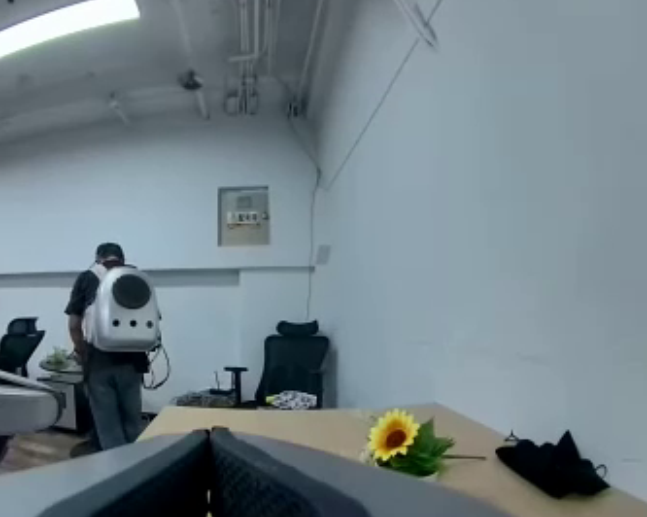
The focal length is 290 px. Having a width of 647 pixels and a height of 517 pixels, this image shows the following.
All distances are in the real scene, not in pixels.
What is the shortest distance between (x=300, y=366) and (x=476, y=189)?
164.7cm

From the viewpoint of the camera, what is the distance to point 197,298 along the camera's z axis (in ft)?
7.53

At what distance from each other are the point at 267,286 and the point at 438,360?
160.5cm

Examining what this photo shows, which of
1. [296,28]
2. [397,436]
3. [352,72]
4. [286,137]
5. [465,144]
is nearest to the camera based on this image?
[397,436]

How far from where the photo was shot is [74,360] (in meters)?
1.27

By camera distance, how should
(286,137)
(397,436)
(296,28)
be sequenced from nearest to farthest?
1. (397,436)
2. (296,28)
3. (286,137)

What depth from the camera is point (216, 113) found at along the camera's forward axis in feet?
8.30

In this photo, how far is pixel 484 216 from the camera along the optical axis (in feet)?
2.98

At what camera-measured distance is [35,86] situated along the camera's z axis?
159.3 cm

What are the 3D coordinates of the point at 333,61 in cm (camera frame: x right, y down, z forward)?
(14.9, -140.2, 199.9)

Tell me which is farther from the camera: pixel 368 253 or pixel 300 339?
pixel 300 339

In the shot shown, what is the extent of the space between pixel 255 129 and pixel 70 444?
3.10 meters

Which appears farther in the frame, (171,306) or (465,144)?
(171,306)

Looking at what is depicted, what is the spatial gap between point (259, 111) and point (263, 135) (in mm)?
260

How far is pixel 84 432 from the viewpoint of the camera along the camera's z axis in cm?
148.6

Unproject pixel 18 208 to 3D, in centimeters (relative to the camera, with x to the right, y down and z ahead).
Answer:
(-288.3, -59.9, 183.9)

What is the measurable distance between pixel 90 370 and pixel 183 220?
1580 millimetres

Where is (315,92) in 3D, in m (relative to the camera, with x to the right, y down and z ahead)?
(0.004, -1.401, 2.413)

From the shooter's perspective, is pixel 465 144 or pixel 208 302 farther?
pixel 208 302

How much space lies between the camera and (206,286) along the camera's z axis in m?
2.33

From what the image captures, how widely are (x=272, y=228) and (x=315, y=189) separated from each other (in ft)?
1.73

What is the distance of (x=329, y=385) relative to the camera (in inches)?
88.73

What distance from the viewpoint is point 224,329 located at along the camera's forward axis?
2.31 m
